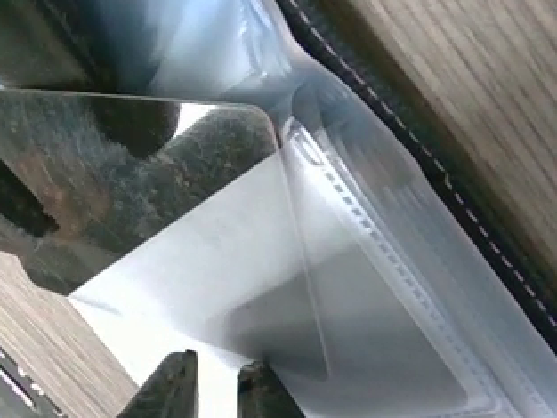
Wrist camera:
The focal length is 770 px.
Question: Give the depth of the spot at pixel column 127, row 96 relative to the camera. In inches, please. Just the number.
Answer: 5.1

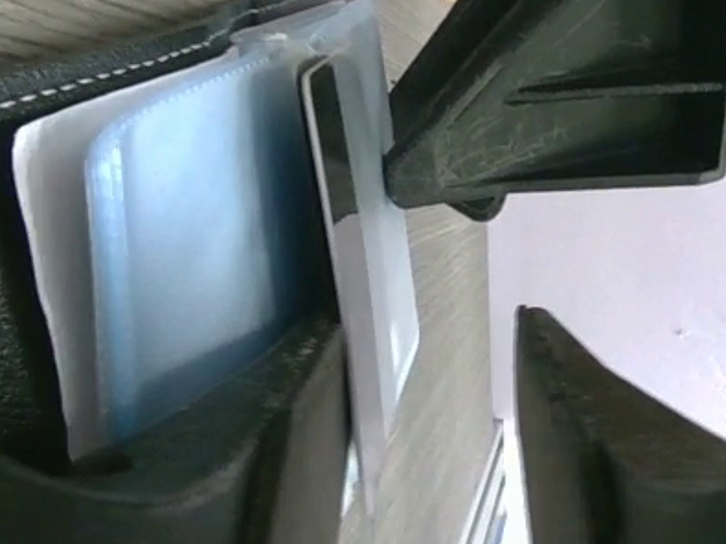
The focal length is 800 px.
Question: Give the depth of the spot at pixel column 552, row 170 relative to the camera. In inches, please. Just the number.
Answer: 7.2

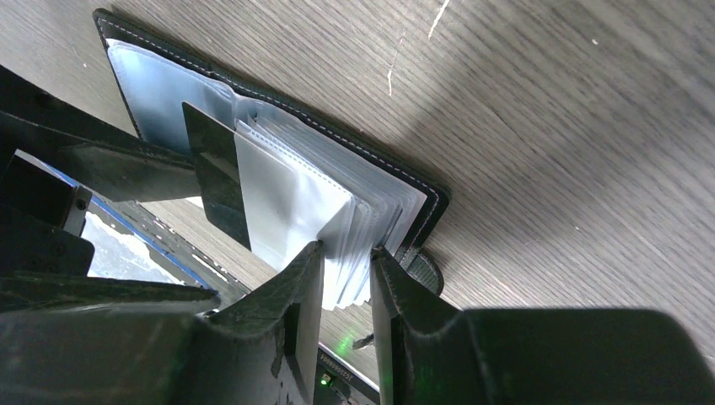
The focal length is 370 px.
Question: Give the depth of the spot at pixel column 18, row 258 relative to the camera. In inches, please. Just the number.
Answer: 6.0

